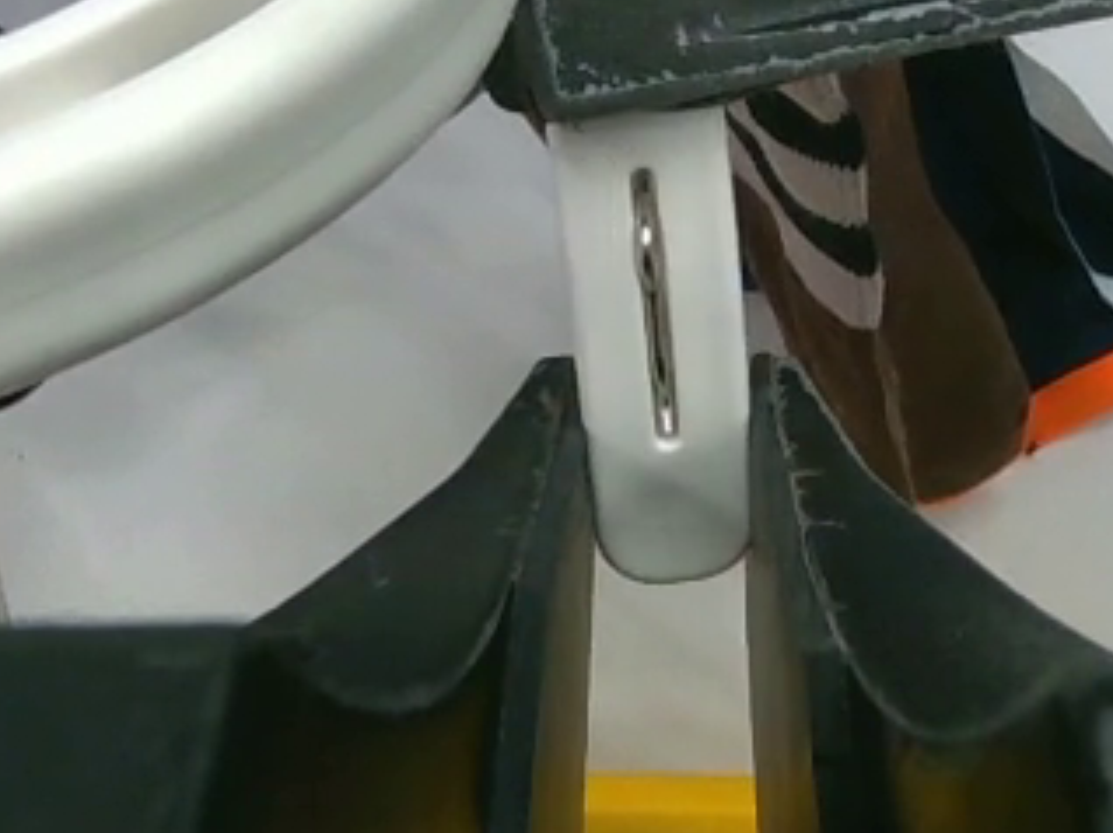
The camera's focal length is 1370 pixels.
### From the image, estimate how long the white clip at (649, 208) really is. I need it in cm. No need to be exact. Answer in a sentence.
A ruler laid along the white clip at (649, 208) would read about 4 cm.

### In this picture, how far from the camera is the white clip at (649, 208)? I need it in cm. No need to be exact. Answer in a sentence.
The white clip at (649, 208) sits 12 cm from the camera.

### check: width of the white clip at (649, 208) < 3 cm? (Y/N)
Y

